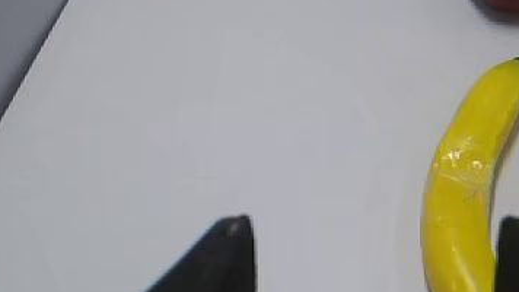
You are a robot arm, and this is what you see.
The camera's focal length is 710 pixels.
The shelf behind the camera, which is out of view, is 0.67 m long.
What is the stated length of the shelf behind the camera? The shelf is stated to be 0.67 m long.
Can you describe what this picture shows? A shiny yellow banana lies on a plain white surface, with dark gripper fingers at the bottom and right edges and part of a dark reddish object at the top right.
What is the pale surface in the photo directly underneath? A yellow banana
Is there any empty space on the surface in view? Yes, plenty of it
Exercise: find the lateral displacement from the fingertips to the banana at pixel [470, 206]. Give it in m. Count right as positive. +0.054
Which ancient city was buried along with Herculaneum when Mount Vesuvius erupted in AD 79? Pompeii was buried along with Herculaneum in that eruption.
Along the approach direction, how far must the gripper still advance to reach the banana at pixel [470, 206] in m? 0.229
